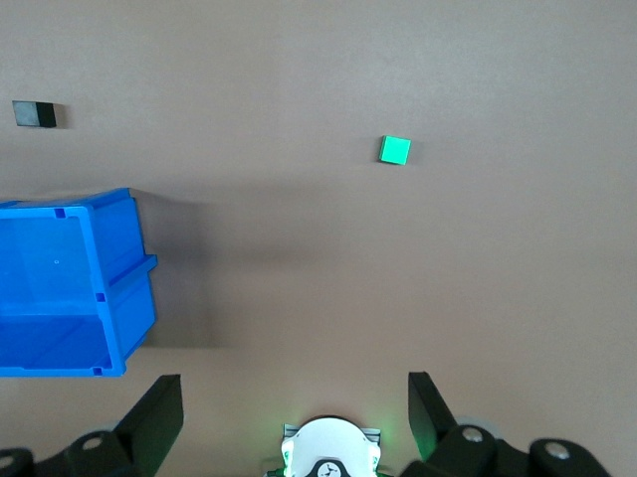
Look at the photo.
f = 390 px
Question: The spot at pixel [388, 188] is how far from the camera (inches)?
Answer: 23.4 inches

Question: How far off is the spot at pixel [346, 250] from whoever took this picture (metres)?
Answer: 0.628 metres

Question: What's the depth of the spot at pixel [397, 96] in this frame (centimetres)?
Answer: 55.3 centimetres

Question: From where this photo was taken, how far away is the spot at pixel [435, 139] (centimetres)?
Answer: 56.7 centimetres

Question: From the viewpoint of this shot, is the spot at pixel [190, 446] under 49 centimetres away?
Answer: no

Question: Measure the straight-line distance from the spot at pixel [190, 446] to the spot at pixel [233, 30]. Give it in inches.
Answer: 30.2 inches

